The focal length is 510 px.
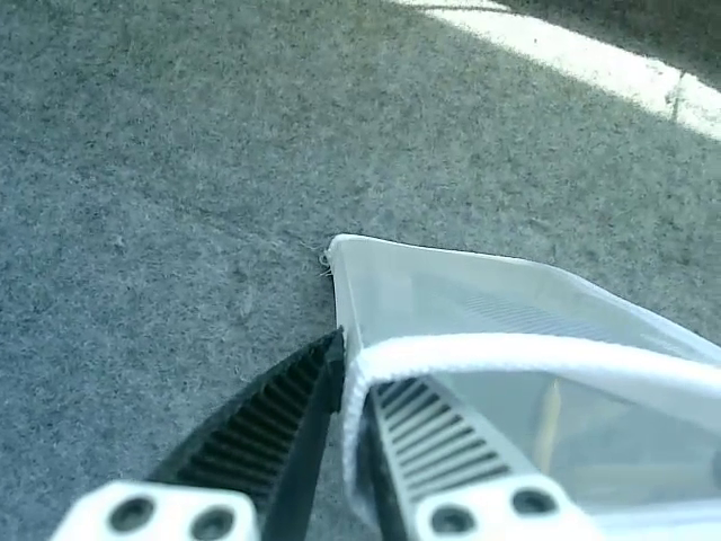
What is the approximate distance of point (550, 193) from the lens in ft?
1.01

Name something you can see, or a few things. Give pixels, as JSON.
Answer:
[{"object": "pouch", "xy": [507, 327]}]

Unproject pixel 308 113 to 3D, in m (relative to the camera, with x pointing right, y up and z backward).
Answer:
(-0.032, 0.095, -0.308)

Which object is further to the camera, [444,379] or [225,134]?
[225,134]

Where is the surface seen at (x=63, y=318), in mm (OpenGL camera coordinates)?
(-170, -27, -292)

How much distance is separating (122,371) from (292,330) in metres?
0.10

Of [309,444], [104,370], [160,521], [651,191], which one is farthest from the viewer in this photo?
[651,191]

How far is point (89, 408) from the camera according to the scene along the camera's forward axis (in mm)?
288

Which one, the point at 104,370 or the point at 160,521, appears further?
the point at 104,370

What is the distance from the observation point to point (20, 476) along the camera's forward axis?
0.926ft

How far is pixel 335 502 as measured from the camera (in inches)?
11.28

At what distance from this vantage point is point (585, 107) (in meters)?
0.31

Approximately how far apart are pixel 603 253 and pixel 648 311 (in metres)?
0.04

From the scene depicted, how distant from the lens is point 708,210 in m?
0.31

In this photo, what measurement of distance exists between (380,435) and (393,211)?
0.22 metres

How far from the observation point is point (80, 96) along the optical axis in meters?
0.30

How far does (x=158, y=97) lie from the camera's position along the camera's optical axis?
30.6cm

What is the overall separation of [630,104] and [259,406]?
310 millimetres
